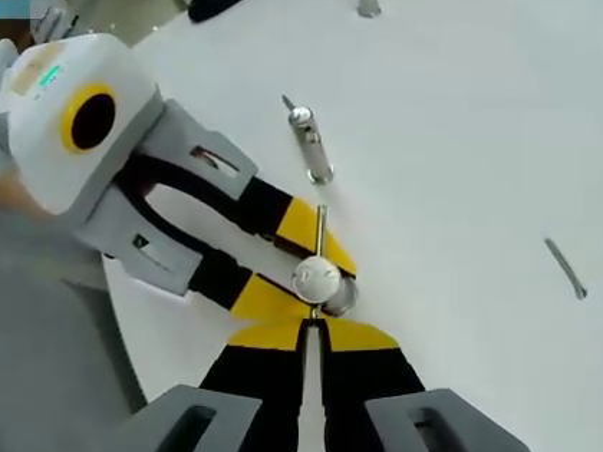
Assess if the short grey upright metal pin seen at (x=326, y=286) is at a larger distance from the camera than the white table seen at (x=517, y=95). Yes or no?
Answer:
no
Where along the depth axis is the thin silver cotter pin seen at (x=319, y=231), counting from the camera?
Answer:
~138mm
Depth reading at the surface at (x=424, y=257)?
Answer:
~173mm
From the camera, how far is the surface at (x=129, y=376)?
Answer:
~219mm
